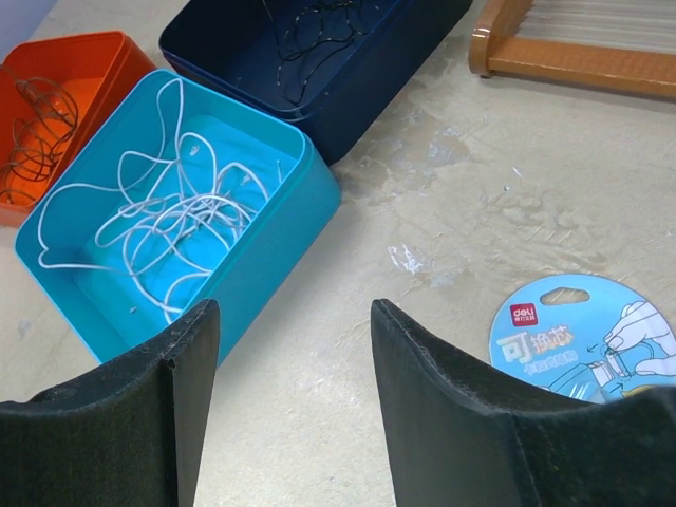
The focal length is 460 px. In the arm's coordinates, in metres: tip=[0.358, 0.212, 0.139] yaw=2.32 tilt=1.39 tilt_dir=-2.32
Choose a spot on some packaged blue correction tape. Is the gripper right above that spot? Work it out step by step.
Packaged blue correction tape: pixel (581, 337)
Where the gripper would land: (388, 386)
Offset right in the picture ≈ 0.098 m
Offset up in the picture ≈ 0.014 m
Picture right, in the arm's axes = (cos(yaw), sin(yaw)) = (cos(2.32), sin(2.32)) = (-0.681, 0.732)
Picture up, in the arm's axes = (-sin(yaw), cos(yaw)) = (-0.732, -0.681)
Move = offset right × picture right + offset up × picture up = 0.098 × (-0.681, 0.732) + 0.014 × (-0.732, -0.681) = (-0.077, 0.062) m
Target = tip + move = (0.358, 0.212) + (-0.077, 0.062) = (0.281, 0.274) m
Distance to move = √((-0.077)² + 0.062²) = 0.099 m
Lined up (within 0.02 m)? 0.099 ≥ 0.02, so no
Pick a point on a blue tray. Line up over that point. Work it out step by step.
Blue tray: pixel (217, 39)
Where the gripper would land: (388, 386)
Offset right in the picture ≈ -0.117 m
Offset up in the picture ≈ 0.309 m
Picture right, in the arm's axes = (cos(yaw), sin(yaw)) = (cos(2.32), sin(2.32)) = (-0.681, 0.732)
Picture up, in the arm's axes = (-sin(yaw), cos(yaw)) = (-0.732, -0.681)
Move = offset right × picture right + offset up × picture up = -0.117 × (-0.681, 0.732) + 0.309 × (-0.732, -0.681) = (-0.147, -0.296) m
Target = tip + move = (0.358, 0.212) + (-0.147, -0.296) = (0.211, -0.084) m
Distance to move = √((-0.147)² + (-0.296)²) = 0.330 m
Lined up already (within 0.02 m)? 0.330 ≥ 0.02, so no
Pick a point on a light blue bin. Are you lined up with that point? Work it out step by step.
Light blue bin: pixel (114, 319)
Where the gripper would land: (388, 386)
Offset right in the picture ≈ -0.205 m
Offset up in the picture ≈ 0.068 m
Picture right, in the arm's axes = (cos(yaw), sin(yaw)) = (cos(2.32), sin(2.32)) = (-0.681, 0.732)
Picture up, in the arm's axes = (-sin(yaw), cos(yaw)) = (-0.732, -0.681)
Move = offset right × picture right + offset up × picture up = -0.205 × (-0.681, 0.732) + 0.068 × (-0.732, -0.681) = (0.090, -0.196) m
Target = tip + move = (0.358, 0.212) + (0.090, -0.196) = (0.448, 0.016) m
Distance to move = √(0.090² + (-0.196)²) = 0.216 m
Lined up (within 0.02 m)? 0.216 ≥ 0.02, so no
